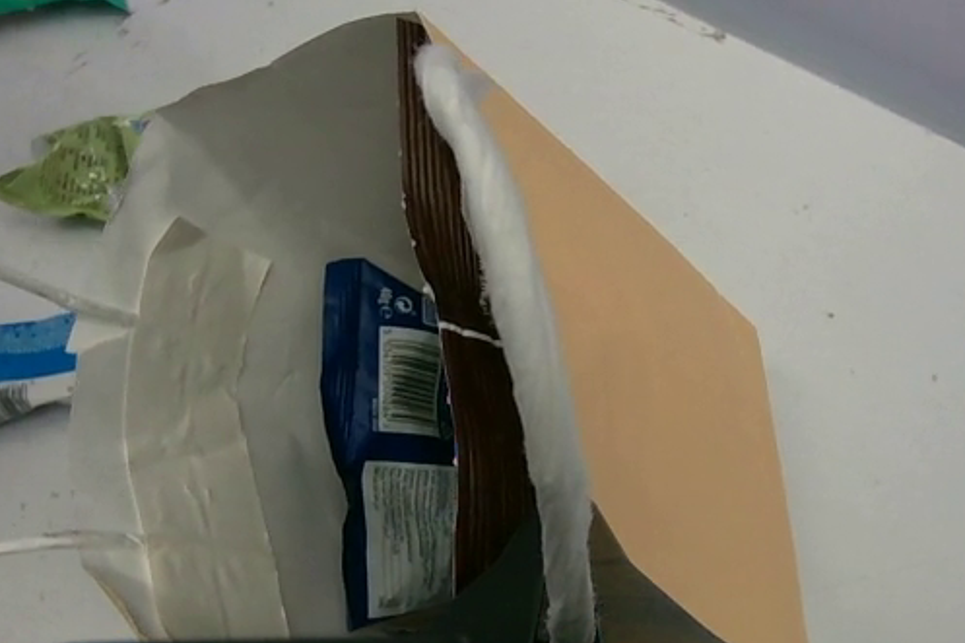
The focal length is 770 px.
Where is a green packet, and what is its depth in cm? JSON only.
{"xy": [78, 173], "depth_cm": 43.6}
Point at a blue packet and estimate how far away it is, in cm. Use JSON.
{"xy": [0, 372], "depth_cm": 38.8}
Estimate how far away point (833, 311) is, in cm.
49.1
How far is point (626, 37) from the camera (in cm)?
55.8
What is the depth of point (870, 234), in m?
0.517
